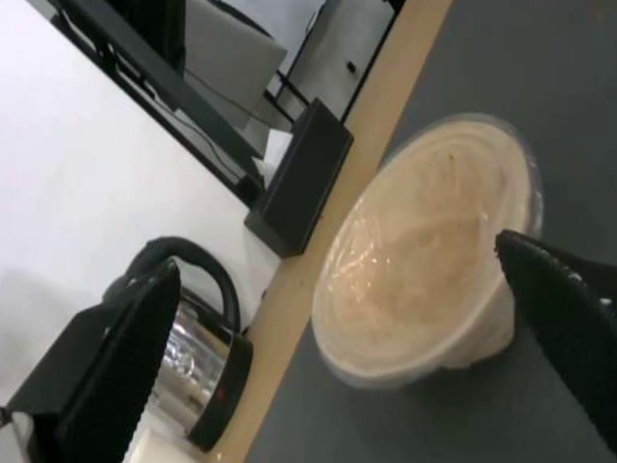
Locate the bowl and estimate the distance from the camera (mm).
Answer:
(422, 250), 300 mm

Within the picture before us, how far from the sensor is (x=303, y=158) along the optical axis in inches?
26.02

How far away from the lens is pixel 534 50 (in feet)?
1.106

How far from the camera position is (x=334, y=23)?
3068mm

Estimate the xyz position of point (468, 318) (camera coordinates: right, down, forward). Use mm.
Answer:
(72, 29, 172)

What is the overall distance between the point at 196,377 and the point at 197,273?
0.169 m

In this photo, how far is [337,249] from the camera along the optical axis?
338 mm

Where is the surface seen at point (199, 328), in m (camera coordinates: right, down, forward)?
(-0.167, 0.112, 0.587)

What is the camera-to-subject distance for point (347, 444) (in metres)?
0.311

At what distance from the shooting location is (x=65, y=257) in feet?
2.088

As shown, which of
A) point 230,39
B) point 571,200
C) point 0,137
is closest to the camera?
point 571,200

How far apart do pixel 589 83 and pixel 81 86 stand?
27.79 inches

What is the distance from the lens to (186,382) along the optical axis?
55.7cm

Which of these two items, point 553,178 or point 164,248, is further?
point 164,248

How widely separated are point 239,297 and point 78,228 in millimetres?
292

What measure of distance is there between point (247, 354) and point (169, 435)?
0.588 ft

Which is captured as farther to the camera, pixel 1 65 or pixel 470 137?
pixel 1 65

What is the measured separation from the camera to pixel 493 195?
0.724 ft
